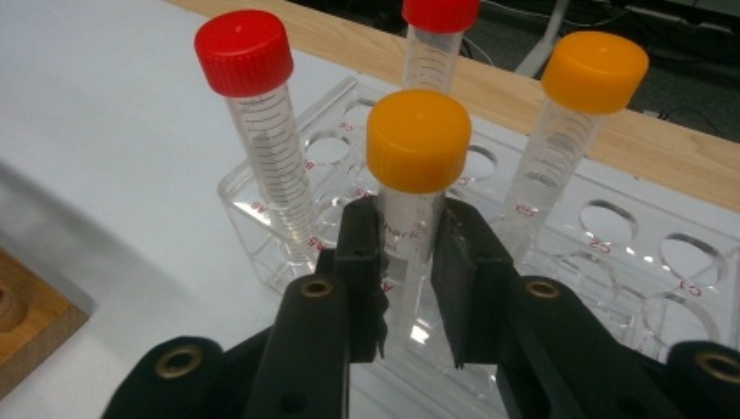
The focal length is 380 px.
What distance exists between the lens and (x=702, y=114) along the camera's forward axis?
4.000 feet

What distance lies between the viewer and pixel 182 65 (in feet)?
0.997

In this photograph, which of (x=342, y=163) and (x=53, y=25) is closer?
(x=342, y=163)

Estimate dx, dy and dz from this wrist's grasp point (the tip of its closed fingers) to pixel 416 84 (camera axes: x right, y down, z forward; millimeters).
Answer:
(6, -47, 10)

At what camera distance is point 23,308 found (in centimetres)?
16.0

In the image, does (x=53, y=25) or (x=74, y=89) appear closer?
(x=74, y=89)

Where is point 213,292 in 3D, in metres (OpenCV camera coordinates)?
(-0.075, 0.041, 0.183)

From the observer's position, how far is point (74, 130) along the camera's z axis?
0.257 meters

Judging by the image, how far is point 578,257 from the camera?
4.53 inches

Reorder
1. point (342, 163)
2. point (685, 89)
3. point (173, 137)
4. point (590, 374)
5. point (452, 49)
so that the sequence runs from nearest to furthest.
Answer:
point (590, 374), point (452, 49), point (342, 163), point (173, 137), point (685, 89)

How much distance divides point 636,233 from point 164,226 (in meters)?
0.215

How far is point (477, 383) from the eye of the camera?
0.511 ft

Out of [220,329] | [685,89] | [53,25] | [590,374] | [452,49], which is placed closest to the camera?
[590,374]

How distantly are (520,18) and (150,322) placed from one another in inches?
72.94

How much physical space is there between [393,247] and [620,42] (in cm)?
7.4

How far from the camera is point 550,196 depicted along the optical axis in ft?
0.391

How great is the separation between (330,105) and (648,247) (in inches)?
4.84

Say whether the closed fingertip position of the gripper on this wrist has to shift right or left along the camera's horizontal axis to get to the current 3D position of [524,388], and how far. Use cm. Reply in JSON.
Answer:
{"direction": "right", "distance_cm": 2.0}

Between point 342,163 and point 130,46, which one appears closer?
point 342,163

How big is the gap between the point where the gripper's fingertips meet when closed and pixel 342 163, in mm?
40

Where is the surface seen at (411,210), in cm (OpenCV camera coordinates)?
(0.9, 0.0, 7.8)

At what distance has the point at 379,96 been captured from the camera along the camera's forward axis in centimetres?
16.1

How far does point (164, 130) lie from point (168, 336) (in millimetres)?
148

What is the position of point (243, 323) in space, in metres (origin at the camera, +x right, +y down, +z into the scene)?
(-0.058, 0.053, 0.174)

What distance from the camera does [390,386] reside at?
0.157 m

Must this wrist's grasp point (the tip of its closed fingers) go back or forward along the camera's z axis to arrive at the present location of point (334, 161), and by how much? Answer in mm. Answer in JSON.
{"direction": "forward", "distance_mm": 28}

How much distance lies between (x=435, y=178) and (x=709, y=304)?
0.098 meters
